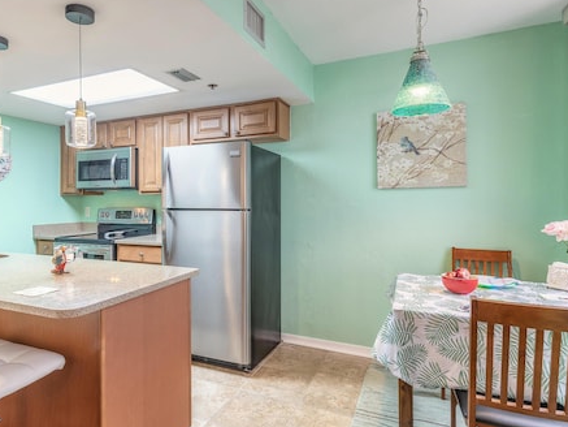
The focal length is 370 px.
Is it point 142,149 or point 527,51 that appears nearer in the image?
point 527,51

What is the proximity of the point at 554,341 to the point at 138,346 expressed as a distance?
5.16 ft

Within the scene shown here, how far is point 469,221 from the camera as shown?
118 inches

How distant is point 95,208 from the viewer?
4.17 metres

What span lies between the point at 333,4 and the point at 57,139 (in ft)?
11.0

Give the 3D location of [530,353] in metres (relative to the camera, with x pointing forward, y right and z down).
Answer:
(1.66, 0.97, 0.55)

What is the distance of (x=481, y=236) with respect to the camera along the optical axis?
2.99 metres

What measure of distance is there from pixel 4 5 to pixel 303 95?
2.16 metres

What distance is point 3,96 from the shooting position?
2687mm

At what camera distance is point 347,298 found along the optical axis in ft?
10.9

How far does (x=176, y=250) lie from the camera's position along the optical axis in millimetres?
2991

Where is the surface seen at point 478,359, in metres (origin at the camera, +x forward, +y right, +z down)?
(1.70, 0.79, 0.60)

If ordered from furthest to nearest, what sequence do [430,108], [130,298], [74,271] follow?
[430,108], [74,271], [130,298]

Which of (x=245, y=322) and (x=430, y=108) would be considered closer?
(x=430, y=108)

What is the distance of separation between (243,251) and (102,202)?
229 centimetres

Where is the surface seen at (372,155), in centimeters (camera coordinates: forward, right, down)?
(319, 71, -49)

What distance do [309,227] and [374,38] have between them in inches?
63.2

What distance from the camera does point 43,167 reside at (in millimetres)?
3712

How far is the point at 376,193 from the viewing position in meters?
3.20

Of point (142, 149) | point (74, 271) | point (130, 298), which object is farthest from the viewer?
point (142, 149)

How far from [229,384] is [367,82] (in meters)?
2.61

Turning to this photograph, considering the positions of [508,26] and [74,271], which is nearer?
[74,271]

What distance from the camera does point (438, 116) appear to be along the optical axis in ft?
9.77
